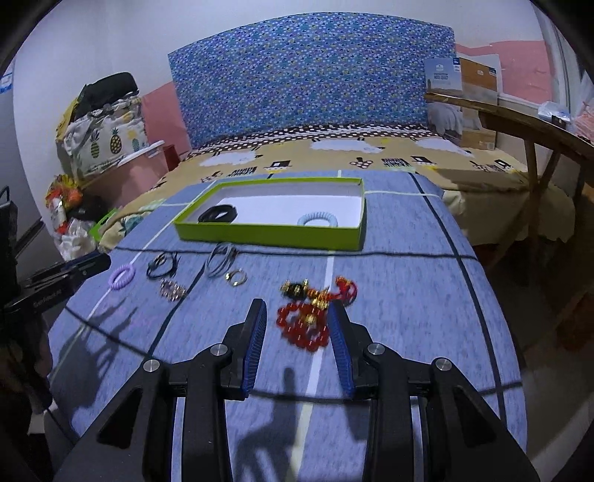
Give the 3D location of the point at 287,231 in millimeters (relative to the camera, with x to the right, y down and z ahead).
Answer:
(-9, -21, 269)

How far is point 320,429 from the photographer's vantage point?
117 mm

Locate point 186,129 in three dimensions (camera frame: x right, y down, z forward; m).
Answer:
(-0.796, -0.879, 1.373)

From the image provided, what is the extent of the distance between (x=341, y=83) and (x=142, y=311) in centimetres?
150.2

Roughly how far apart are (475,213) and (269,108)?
130.9 cm

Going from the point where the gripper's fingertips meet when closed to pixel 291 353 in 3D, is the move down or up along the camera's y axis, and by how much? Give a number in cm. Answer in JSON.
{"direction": "down", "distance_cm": 4.8}

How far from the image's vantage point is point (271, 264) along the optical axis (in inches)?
10.34

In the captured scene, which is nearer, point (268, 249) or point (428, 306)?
point (428, 306)

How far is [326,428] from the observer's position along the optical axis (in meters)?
0.117

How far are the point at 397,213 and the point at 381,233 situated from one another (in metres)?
0.062

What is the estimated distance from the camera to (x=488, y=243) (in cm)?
56.2

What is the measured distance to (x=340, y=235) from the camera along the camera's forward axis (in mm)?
254

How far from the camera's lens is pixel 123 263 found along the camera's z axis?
0.307m

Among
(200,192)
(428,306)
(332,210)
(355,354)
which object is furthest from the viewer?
(200,192)

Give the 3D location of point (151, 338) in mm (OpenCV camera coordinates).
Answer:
(-148, 92, 188)

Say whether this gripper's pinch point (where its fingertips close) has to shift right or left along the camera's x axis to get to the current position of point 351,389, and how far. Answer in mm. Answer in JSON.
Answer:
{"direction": "right", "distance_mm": 18}

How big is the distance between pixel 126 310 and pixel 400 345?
30.6 centimetres

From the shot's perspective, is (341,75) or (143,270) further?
(341,75)

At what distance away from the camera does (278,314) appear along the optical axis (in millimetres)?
189

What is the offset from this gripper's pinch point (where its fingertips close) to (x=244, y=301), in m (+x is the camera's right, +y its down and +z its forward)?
(-0.052, 0.017, 0.095)

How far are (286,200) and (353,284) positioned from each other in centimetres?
22.2

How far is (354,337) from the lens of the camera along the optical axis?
88mm

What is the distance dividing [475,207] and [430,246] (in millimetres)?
442

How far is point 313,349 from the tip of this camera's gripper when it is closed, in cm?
6.3

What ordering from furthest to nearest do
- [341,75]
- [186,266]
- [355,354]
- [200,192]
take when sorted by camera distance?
[341,75], [200,192], [186,266], [355,354]

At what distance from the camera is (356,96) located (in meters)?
1.168

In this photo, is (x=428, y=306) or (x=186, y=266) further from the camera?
(x=186, y=266)
